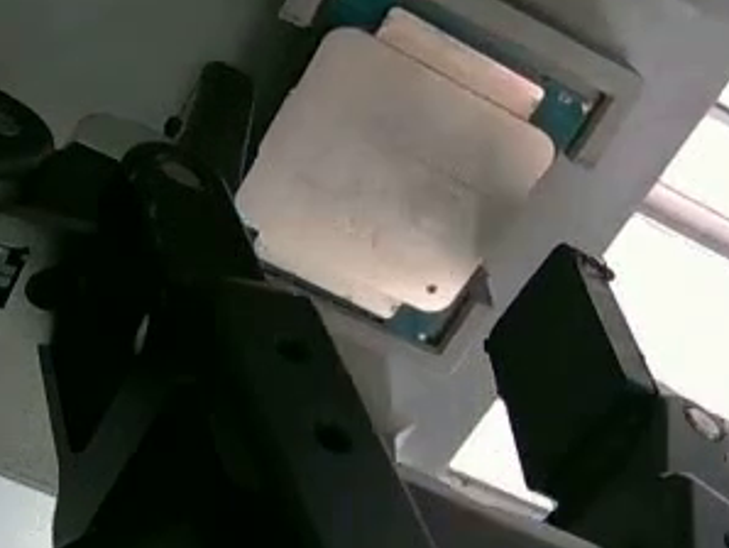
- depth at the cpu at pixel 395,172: 15.8 cm
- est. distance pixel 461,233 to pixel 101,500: 8.6 cm
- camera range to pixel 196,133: 12.9 cm
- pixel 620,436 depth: 12.3 cm
